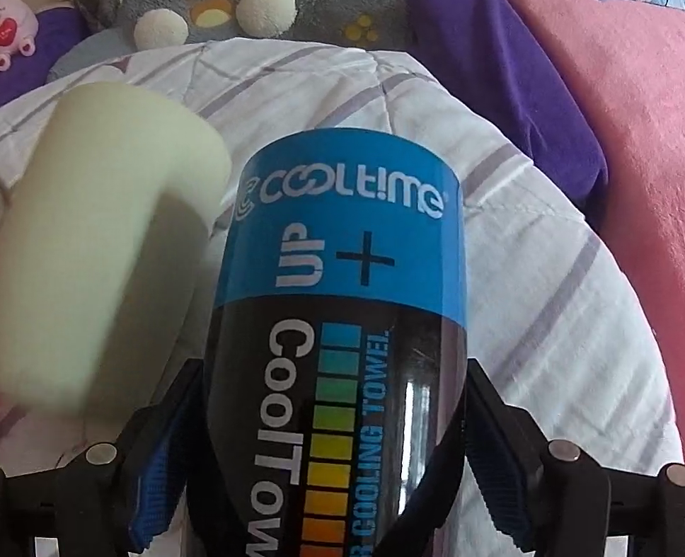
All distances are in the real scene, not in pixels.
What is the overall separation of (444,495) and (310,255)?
0.056m

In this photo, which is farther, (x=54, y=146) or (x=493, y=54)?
(x=493, y=54)

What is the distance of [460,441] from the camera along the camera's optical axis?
8.9 centimetres

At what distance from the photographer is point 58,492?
0.058 meters

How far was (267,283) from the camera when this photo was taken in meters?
0.088

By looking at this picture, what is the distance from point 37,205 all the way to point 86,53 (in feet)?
2.220

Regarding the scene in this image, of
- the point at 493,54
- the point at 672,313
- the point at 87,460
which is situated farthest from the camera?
the point at 493,54

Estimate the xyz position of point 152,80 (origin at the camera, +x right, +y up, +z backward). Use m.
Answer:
(-0.119, 0.123, -0.235)

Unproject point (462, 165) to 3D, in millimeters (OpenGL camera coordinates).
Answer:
(54, 50, -188)

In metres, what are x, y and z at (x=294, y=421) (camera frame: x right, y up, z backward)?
(-0.008, -0.026, -0.075)

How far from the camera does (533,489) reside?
67 millimetres

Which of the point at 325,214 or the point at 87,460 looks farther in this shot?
the point at 325,214

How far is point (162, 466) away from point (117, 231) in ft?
0.236

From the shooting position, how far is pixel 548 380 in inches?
5.70

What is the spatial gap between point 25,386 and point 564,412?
177 millimetres

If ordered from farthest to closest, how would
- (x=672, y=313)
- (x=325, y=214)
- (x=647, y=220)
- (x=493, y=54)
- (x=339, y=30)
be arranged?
1. (x=339, y=30)
2. (x=493, y=54)
3. (x=647, y=220)
4. (x=672, y=313)
5. (x=325, y=214)

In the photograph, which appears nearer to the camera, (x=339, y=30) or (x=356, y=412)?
(x=356, y=412)

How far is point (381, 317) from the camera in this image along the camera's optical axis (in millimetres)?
84

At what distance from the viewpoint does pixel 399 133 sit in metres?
0.196

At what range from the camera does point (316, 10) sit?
574mm

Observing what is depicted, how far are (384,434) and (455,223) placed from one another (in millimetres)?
55

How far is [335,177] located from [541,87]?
431mm

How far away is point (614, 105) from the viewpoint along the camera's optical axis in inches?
16.24
